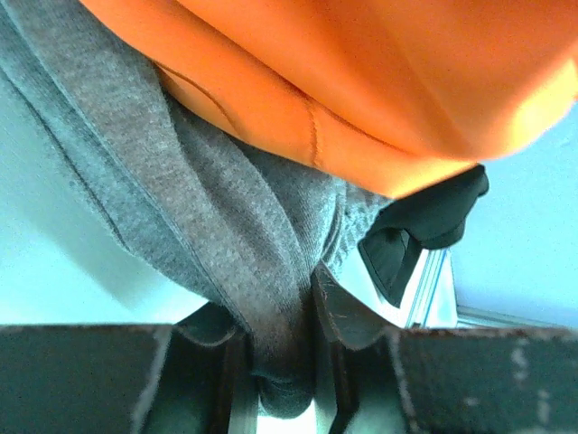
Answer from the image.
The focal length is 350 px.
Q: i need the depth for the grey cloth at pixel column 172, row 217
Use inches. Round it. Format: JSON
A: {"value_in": 4}
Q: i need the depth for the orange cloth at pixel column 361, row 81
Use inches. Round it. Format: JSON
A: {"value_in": 4}
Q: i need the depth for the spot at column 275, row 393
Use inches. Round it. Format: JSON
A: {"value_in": 4}
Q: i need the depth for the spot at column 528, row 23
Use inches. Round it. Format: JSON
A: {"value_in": 3}
